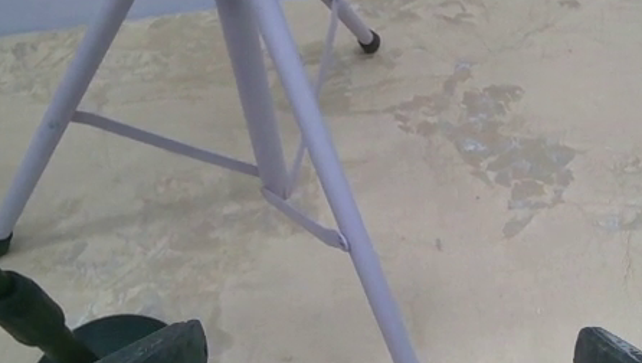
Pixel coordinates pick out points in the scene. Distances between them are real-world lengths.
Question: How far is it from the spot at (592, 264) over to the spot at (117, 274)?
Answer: ~36.0 centimeters

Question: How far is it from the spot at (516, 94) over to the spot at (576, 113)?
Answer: ~5.9 centimeters

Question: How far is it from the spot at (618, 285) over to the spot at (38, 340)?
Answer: ~38.2 centimeters

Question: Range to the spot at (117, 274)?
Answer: ~48.4 centimeters

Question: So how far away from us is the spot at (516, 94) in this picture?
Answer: ~57.2 centimeters

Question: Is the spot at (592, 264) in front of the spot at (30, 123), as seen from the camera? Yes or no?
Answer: yes

